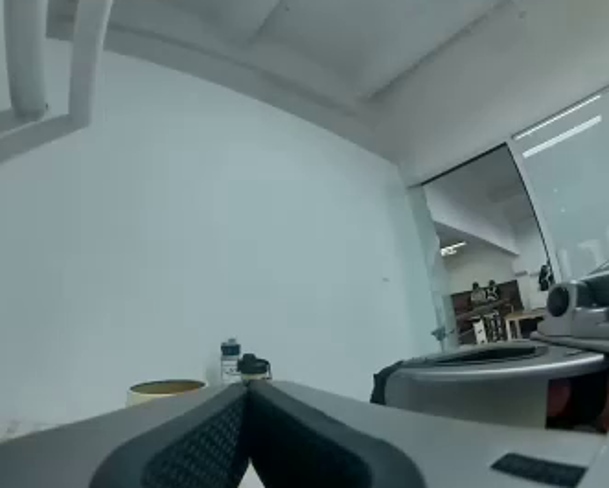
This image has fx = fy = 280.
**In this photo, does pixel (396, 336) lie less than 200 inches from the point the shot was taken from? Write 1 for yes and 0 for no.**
1

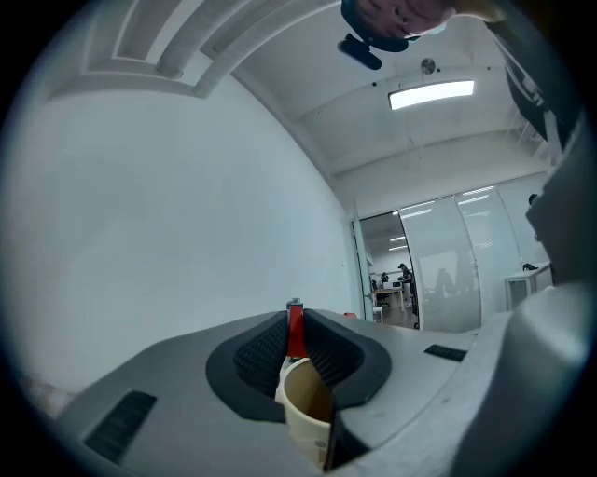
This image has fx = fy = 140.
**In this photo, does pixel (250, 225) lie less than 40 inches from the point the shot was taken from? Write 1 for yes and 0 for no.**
1

